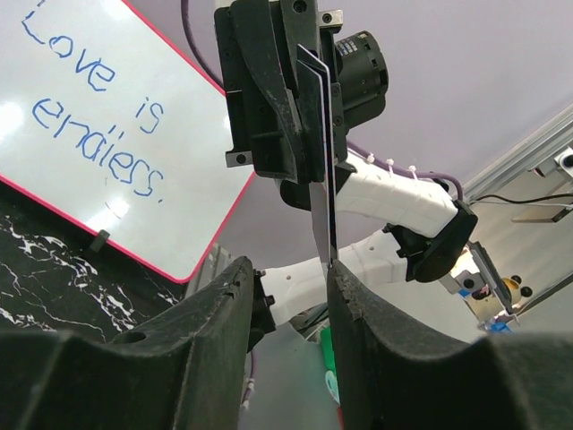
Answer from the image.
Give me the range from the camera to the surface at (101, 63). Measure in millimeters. 536 millimeters
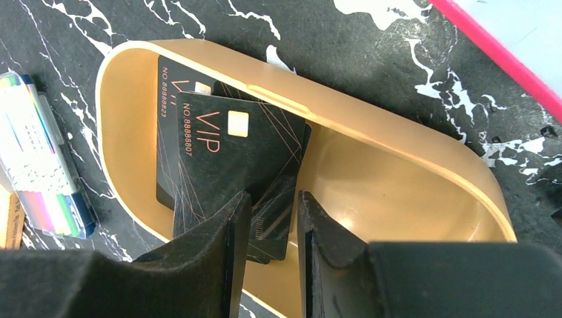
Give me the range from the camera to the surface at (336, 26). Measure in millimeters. 134 millimeters
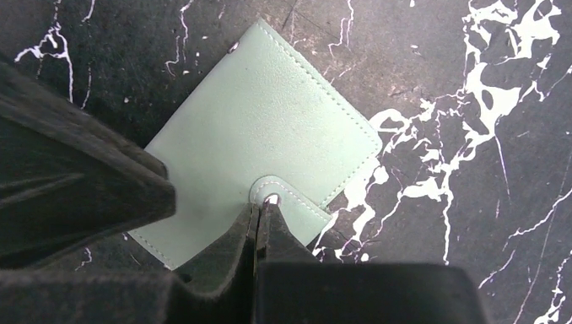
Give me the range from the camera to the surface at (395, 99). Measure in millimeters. 167 millimeters
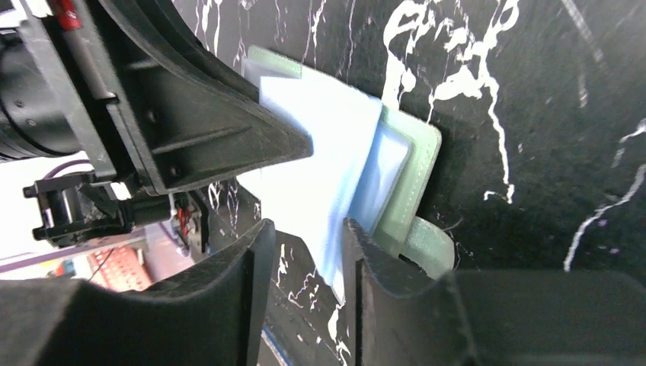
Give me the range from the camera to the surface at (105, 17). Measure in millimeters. 132 millimeters
